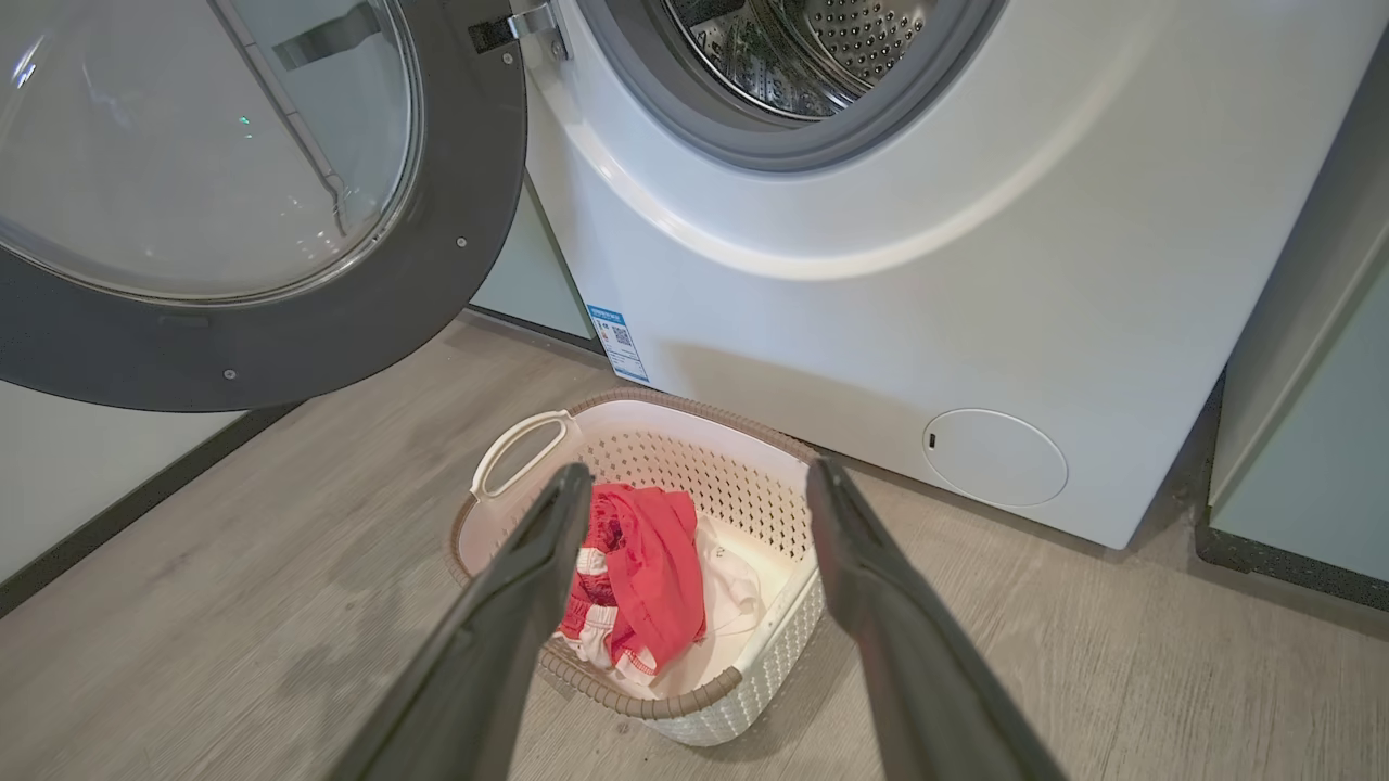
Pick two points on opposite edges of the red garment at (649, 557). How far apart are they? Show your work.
Actual size ≈ 14.4 cm
Endpoints: (622, 671), (665, 491)
Size in the image = √((665 - 622)² + (671 - 491)²) = 185 px
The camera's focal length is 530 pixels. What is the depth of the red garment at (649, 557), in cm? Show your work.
Depth = focal length · actual size / size in the image = 530 · 14.4 / 185 = 41.3 cm
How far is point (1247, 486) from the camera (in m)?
0.321
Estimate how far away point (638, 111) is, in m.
0.437
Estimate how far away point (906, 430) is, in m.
0.470
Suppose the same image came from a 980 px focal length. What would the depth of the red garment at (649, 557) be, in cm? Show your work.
Depth = focal length · actual size / size in the image = 980 · 14.4 / 185 = 76.3 cm
